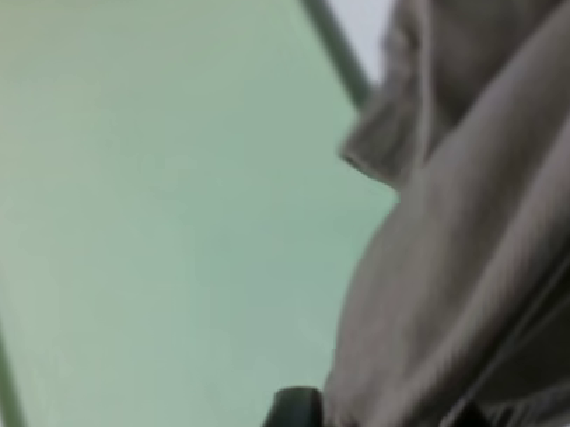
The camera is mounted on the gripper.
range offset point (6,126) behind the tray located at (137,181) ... 2.9 inches
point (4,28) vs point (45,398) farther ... point (4,28)
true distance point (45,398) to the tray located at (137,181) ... 5.1 inches
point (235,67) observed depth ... 16.8 inches
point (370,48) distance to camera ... 15.1 inches
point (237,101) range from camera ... 16.6 inches
